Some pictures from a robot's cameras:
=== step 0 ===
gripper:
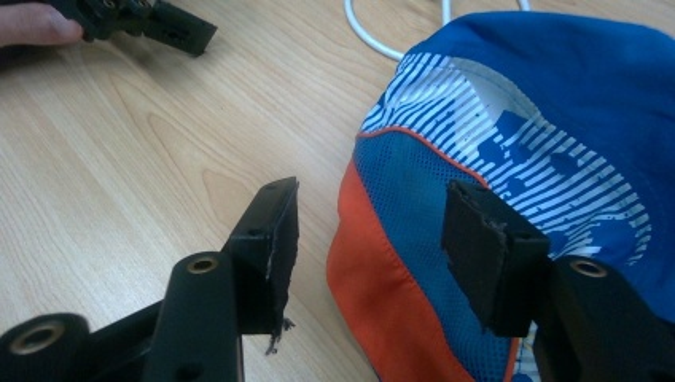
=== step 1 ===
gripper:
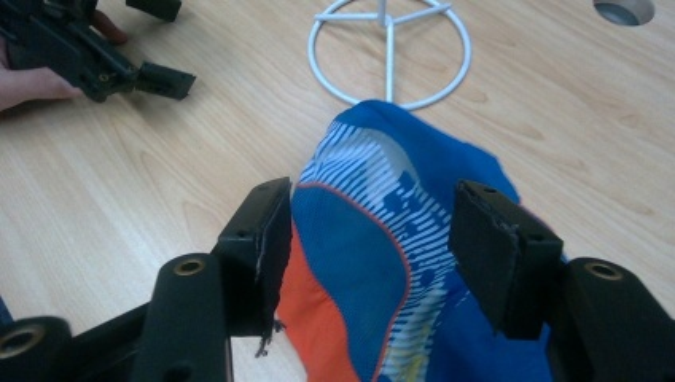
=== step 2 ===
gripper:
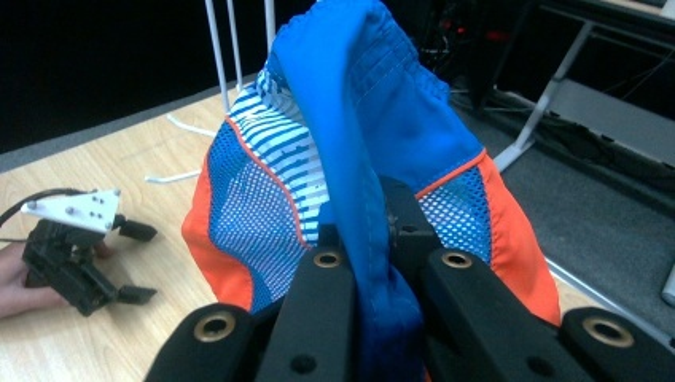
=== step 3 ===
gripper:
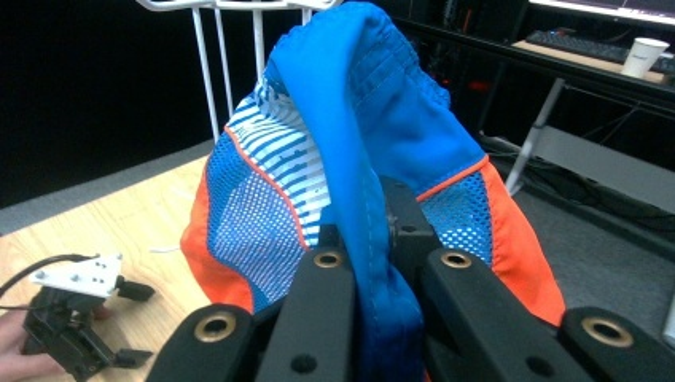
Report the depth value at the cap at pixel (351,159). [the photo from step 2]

Around 3.2 in.

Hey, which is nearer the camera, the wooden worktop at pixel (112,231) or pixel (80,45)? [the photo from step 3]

The wooden worktop at pixel (112,231) is closer to the camera.

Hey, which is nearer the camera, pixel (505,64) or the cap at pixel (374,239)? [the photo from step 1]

That's the cap at pixel (374,239).

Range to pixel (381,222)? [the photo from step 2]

Roughly 3.2 in from the viewpoint.

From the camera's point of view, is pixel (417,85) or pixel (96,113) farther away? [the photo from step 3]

Pixel (96,113) is the farther one.

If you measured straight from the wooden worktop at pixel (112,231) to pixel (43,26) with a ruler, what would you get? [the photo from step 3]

I'd say 41.8 in.

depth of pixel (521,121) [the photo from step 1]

10.4 in from the camera.

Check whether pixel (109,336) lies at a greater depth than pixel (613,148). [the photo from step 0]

No.

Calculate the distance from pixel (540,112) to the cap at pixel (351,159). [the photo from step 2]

Roughly 66.3 in.

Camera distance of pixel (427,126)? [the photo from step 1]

Depth: 7.4 in.

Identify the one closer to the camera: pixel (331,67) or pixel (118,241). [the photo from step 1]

Pixel (118,241) is nearer.

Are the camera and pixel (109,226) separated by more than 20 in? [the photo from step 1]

No.

